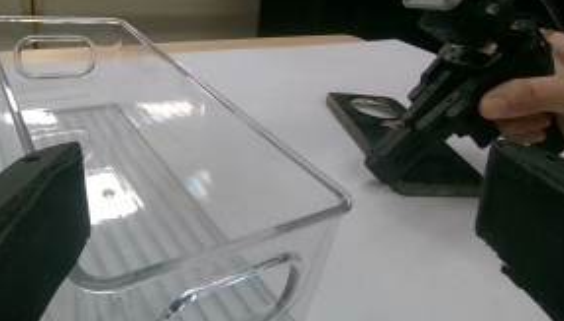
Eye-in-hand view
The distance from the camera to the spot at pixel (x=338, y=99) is 16.9 in.
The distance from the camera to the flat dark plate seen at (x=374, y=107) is 16.9 in.
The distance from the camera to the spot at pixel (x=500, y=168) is 3.5 in.
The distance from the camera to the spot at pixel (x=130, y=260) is 8.4 in.
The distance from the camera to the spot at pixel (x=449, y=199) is 12.8 in.
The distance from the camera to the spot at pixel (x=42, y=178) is 2.9 in.
